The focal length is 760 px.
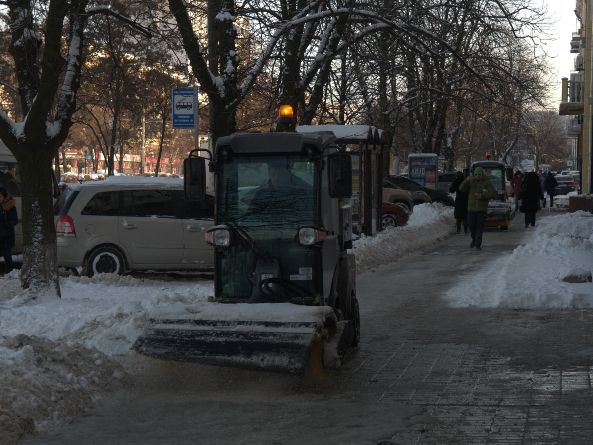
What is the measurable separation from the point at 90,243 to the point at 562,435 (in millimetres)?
9510

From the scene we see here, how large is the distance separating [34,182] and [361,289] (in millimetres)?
5389

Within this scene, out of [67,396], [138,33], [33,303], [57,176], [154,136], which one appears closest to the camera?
[67,396]

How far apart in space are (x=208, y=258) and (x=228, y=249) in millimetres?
6247

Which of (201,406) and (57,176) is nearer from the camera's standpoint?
(201,406)

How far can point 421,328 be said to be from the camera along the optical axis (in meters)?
9.04

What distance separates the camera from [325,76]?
1653 cm

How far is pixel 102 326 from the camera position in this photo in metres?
7.54

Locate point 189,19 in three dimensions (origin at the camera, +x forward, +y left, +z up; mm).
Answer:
(13526, 1904, 3626)

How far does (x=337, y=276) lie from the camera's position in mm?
7285

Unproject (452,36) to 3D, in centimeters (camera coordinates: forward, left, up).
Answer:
(2072, -426, 506)

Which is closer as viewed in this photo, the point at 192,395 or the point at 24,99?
the point at 192,395

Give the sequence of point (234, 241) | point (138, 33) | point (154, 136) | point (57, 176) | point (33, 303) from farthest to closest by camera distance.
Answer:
1. point (154, 136)
2. point (57, 176)
3. point (138, 33)
4. point (33, 303)
5. point (234, 241)

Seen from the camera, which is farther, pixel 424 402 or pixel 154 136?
pixel 154 136

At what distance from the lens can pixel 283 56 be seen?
1501 centimetres

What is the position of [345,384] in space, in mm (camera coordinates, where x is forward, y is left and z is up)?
(6467, -414, -1385)

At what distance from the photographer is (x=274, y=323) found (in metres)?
6.02

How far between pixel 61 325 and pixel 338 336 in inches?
127

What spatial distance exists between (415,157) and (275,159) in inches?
1137

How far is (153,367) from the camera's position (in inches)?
263

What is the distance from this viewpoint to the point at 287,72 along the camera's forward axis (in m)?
14.8

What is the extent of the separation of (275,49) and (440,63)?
3.30 metres

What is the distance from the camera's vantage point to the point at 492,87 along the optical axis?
14.9m
